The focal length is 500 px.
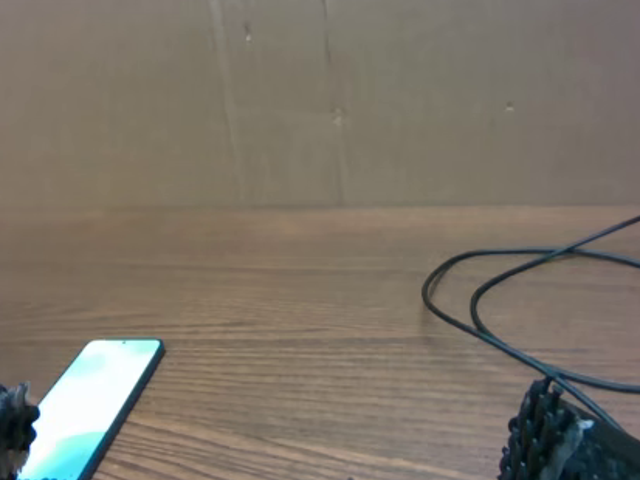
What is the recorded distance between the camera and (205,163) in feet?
2.27

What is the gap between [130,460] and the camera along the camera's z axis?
324 mm

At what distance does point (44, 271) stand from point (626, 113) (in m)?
0.68

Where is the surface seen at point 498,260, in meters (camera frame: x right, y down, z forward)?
(0.169, 0.020, 0.499)

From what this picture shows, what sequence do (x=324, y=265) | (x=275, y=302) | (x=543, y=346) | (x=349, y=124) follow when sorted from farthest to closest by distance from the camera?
(x=349, y=124) > (x=324, y=265) > (x=275, y=302) > (x=543, y=346)

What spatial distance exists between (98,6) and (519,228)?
0.59 m

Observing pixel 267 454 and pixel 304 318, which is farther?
pixel 304 318

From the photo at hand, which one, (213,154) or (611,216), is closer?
(611,216)

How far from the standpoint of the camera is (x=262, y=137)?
0.65 m

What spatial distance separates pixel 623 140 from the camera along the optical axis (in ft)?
1.79

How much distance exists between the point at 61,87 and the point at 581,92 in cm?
67.4

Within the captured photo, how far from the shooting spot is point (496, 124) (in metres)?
0.57

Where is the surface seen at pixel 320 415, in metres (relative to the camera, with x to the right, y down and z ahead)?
(-0.001, 0.120, 0.346)

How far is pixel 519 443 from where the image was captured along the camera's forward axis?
0.327 feet

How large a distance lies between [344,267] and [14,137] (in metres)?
0.60

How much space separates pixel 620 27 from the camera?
50.4cm

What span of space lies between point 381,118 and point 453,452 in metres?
0.40

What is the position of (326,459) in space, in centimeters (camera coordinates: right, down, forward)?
(0.3, 13.5, 31.3)

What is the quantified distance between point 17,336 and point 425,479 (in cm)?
40.0

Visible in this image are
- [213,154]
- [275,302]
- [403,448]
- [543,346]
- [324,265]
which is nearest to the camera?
[403,448]

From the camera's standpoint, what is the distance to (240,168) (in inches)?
26.80

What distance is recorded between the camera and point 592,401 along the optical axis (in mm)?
334

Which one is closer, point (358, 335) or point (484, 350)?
point (484, 350)
